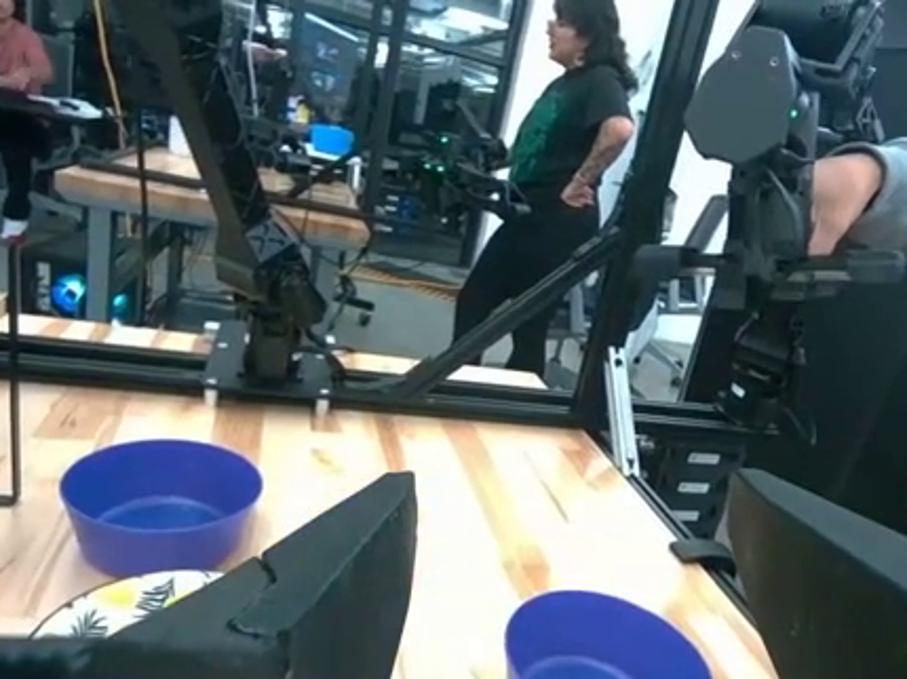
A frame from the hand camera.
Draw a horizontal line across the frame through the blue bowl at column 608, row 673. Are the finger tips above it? Yes.
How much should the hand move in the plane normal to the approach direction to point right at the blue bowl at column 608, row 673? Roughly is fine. Go 5 cm right and 27 cm down.
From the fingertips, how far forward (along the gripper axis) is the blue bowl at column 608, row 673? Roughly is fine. 25 cm or so.
